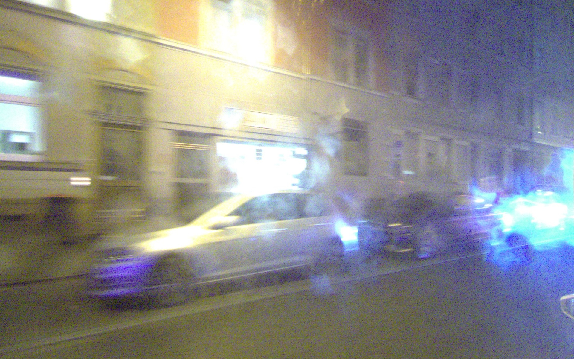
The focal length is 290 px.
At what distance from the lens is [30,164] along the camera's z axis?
657 cm

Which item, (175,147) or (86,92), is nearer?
(86,92)

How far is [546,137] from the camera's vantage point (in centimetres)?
2097

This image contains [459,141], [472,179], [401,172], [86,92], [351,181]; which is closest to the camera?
[86,92]

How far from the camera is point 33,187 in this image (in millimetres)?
6628

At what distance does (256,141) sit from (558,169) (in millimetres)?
24844

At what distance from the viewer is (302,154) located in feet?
36.4

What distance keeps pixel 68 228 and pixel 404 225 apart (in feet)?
24.1

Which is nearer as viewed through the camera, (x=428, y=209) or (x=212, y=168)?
(x=428, y=209)

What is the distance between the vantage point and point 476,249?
23.4 feet

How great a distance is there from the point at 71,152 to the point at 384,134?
1045 centimetres

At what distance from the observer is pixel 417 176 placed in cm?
1364

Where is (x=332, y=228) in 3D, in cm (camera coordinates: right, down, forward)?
(73, 76, 500)

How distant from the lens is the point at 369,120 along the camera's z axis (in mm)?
11829

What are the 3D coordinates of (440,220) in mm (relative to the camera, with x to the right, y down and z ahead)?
(3336, 824, 6507)

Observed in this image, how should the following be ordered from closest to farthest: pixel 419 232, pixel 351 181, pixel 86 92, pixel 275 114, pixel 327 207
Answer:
pixel 327 207
pixel 419 232
pixel 86 92
pixel 275 114
pixel 351 181

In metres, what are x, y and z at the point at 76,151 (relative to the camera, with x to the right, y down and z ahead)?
(-5.07, -0.69, 7.03)

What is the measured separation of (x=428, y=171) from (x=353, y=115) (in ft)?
17.2

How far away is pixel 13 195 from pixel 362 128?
423 inches

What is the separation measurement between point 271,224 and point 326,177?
254 inches

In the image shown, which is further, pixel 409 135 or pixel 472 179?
pixel 472 179

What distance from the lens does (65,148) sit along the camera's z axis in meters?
6.90

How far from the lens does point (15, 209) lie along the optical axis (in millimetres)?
6405
